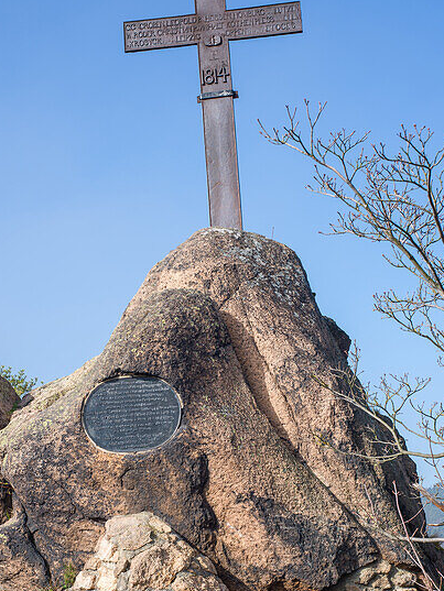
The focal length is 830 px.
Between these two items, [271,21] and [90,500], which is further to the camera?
[271,21]

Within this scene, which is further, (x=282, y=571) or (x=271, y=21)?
(x=271, y=21)

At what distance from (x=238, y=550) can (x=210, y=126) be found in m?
4.53

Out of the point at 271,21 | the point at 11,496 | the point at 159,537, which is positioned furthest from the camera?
the point at 271,21

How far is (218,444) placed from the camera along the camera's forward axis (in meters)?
6.29

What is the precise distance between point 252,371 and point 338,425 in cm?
86

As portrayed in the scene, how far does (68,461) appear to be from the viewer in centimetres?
634

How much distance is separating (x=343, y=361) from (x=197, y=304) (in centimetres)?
143

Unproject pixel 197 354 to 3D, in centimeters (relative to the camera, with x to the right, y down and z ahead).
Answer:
(-20, 48, 665)

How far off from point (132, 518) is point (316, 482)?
1.47 m

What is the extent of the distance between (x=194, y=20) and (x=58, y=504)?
5.25 metres

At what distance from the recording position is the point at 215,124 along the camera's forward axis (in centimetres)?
873

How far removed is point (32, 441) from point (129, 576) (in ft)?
5.05

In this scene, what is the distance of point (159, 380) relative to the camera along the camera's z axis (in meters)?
6.50

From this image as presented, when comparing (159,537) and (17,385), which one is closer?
(159,537)

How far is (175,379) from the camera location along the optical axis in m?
6.49

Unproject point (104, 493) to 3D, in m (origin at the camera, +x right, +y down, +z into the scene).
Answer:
(-0.90, 1.52, 6.23)

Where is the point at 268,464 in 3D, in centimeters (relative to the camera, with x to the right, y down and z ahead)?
(36, 131, 630)

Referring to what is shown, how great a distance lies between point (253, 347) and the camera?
709cm

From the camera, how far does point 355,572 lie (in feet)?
19.8

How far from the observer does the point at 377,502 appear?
20.9 ft

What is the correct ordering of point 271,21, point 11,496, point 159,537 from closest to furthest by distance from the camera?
point 159,537 < point 11,496 < point 271,21

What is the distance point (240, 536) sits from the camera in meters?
6.04
